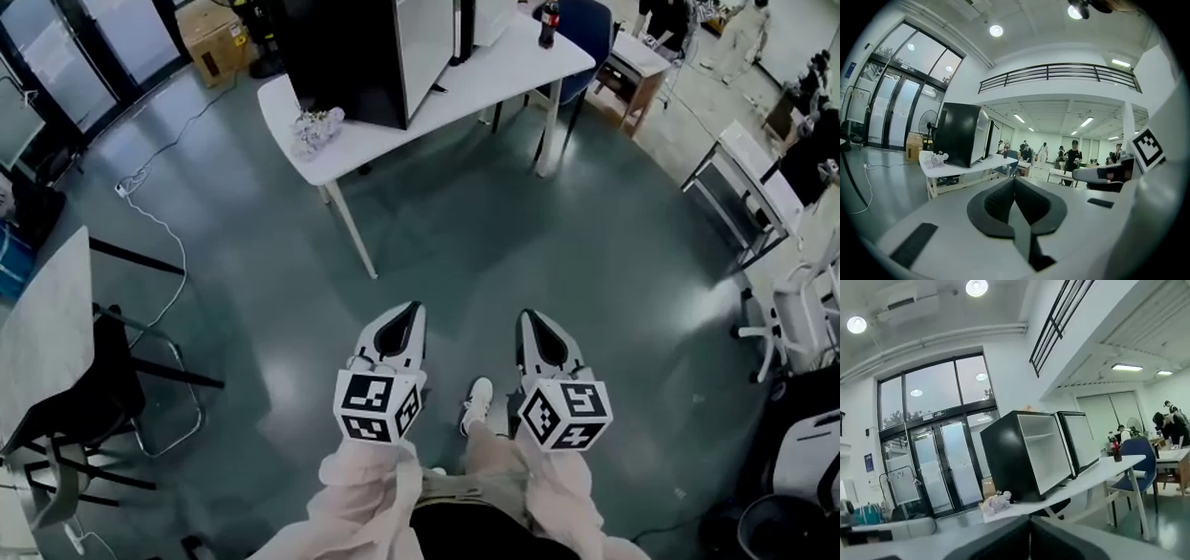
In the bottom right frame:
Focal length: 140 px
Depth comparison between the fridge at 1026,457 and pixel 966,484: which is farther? Pixel 966,484.
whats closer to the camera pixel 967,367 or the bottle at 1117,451 The bottle at 1117,451.
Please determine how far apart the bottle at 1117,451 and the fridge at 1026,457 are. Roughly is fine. ~75 cm.
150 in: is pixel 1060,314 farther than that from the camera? No.
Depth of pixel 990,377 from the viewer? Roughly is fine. ~398 cm.
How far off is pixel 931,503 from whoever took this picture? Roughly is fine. ~313 cm.
